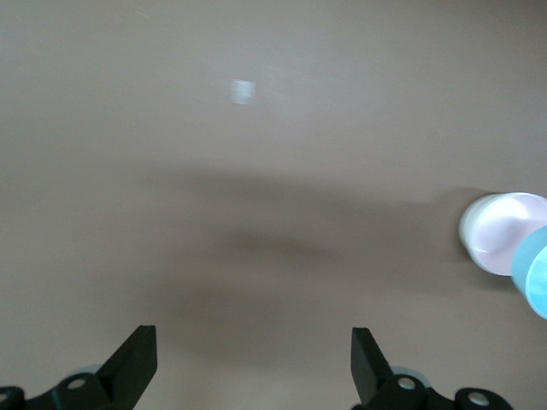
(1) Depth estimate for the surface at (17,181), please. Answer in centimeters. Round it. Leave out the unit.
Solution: 49
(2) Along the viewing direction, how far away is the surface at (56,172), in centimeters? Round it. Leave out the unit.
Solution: 48
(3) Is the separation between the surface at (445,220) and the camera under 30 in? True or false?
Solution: True.
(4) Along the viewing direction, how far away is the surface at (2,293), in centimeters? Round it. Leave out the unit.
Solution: 54
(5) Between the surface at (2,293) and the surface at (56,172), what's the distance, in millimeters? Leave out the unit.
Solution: 234
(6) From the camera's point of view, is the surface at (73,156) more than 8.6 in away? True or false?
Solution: True.
